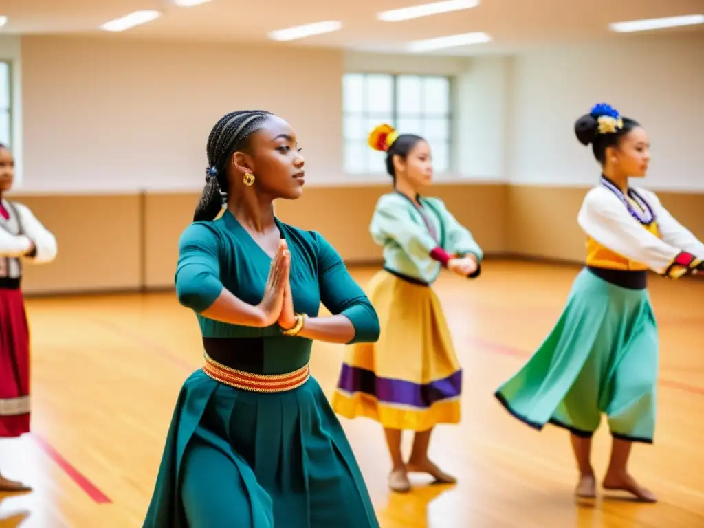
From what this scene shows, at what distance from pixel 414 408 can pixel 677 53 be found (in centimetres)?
849

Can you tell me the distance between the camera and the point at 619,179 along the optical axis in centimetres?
428

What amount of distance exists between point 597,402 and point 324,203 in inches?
336

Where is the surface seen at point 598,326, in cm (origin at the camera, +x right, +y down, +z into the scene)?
(94, 24, 424)

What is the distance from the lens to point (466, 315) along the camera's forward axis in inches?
364

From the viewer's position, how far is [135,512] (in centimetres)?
416

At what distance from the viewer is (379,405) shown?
4.36 metres

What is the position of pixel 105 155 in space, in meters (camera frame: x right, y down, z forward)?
(-2.54, -1.12, 11.51)

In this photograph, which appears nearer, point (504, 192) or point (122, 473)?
point (122, 473)

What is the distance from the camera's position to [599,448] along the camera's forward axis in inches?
200

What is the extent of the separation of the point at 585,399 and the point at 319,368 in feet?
9.50

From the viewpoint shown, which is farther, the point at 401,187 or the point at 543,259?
the point at 543,259

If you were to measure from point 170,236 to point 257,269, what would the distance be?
9.19 m

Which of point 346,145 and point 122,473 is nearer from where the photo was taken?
point 122,473

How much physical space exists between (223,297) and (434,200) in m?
2.49

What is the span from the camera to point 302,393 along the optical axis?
2.38m

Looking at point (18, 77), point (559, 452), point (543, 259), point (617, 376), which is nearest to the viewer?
point (617, 376)

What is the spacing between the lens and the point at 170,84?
11.8m

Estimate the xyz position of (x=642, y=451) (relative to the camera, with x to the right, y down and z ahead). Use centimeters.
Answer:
(131, 84, 502)

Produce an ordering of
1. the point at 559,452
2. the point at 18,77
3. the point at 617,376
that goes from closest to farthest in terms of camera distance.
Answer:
the point at 617,376 < the point at 559,452 < the point at 18,77

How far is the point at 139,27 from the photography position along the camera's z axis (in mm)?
10477

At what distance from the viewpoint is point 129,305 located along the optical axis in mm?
10141

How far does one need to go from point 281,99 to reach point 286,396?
10.3 metres
